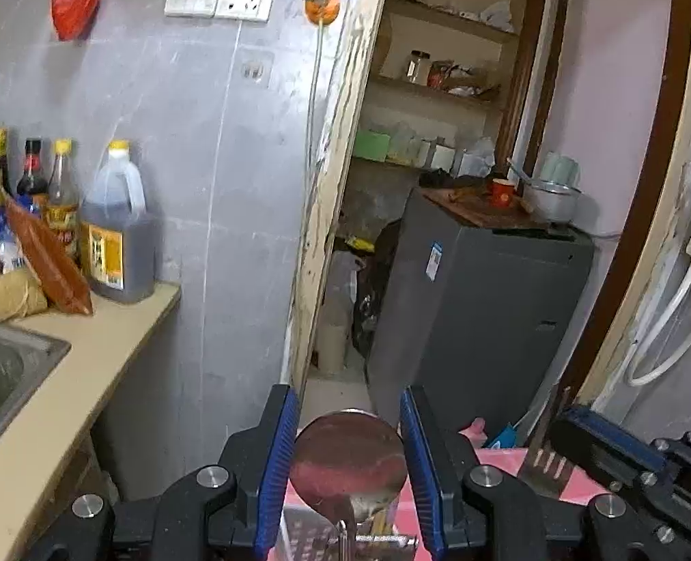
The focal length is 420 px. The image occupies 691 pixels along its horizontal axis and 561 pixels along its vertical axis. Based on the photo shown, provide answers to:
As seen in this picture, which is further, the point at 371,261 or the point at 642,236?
the point at 371,261

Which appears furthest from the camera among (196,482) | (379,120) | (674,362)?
(379,120)

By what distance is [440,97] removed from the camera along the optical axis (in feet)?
5.975

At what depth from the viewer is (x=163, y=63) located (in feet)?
1.831

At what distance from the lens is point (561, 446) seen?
14.6cm

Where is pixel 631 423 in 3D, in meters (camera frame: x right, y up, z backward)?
(0.718, -0.354, -0.831)

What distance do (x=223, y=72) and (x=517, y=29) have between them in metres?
1.699

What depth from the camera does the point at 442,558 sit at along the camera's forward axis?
0.064 meters

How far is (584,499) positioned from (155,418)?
0.830 metres

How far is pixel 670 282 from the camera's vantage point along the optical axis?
0.724 metres

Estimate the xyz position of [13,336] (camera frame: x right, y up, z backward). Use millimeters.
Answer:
(-472, -76, -459)

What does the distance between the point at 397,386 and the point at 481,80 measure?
1.458 m

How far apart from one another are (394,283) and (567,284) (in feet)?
2.042

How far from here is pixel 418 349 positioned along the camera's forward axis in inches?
49.11

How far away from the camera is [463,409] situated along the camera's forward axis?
1.308 metres

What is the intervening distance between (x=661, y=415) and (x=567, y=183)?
0.890 meters

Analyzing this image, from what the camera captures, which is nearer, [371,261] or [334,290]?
[334,290]

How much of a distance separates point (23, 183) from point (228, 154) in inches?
15.09

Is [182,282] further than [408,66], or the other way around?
[408,66]

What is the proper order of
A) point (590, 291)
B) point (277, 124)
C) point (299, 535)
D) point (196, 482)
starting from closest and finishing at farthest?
1. point (196, 482)
2. point (299, 535)
3. point (277, 124)
4. point (590, 291)

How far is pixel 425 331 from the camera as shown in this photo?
1.199 m

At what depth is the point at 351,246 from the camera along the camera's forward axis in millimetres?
1969

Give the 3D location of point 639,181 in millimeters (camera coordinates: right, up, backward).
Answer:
(675, 232, -779)
